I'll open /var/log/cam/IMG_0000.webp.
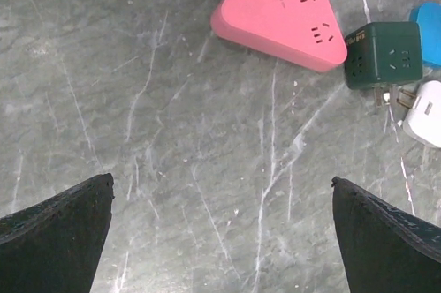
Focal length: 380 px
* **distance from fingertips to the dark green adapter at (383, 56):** 27 cm.
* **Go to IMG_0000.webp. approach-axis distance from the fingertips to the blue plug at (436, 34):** 27 cm.
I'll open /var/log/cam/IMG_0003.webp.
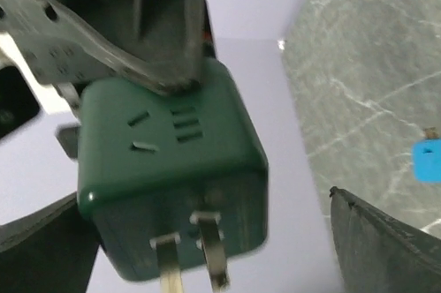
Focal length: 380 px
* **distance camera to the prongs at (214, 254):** 12 cm.
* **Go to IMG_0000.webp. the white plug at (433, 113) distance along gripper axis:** 20 cm.
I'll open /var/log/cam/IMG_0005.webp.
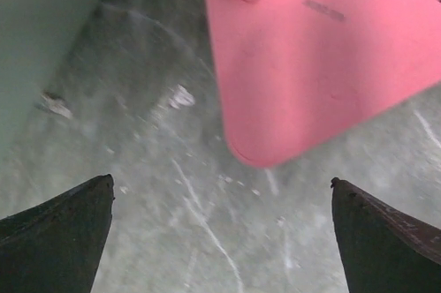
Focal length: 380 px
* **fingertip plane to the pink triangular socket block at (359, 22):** 4 cm.
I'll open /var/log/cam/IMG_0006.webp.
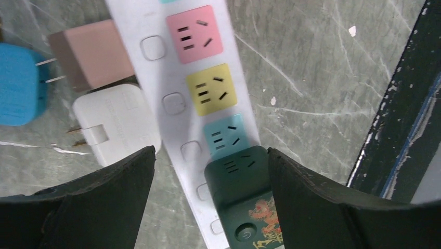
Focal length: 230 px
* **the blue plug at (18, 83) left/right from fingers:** Left 14 cm.
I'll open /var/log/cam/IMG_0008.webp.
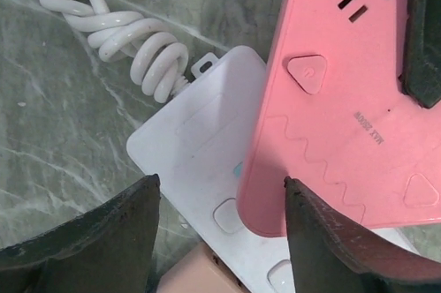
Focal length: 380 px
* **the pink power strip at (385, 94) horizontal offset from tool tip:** Right 6 cm.
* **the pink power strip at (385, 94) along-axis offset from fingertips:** 3 cm.
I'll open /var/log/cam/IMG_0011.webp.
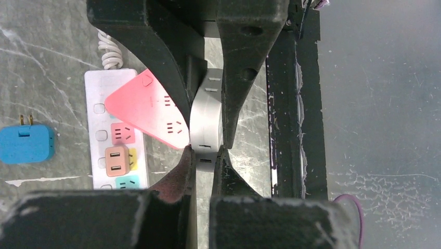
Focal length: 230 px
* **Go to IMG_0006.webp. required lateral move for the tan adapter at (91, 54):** Left.
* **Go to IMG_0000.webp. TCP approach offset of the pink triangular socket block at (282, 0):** 24 cm.
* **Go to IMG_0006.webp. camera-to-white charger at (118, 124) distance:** 17 cm.
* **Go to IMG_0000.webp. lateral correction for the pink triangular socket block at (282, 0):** Right.
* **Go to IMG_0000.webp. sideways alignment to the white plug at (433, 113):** Right 22 cm.
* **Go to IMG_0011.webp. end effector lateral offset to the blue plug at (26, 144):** Left 29 cm.
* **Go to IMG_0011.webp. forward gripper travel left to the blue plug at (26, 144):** 11 cm.
